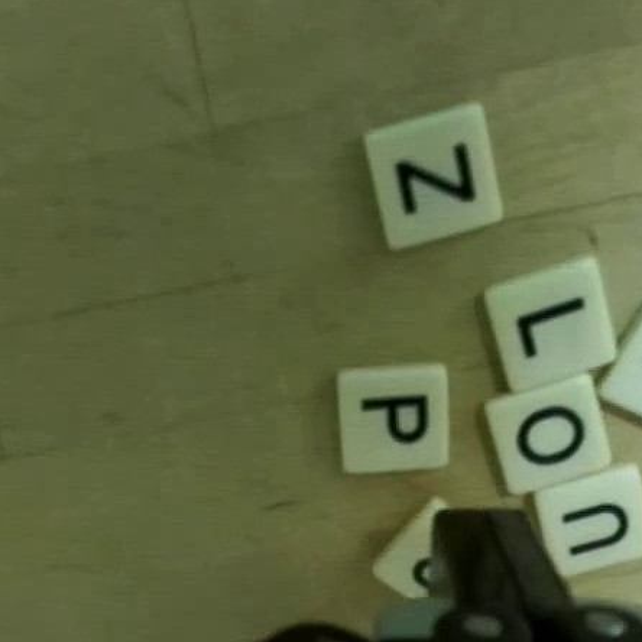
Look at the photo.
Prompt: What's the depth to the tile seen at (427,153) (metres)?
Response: Maybe 0.165m.

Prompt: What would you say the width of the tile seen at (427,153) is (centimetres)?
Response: 1.9cm or so.

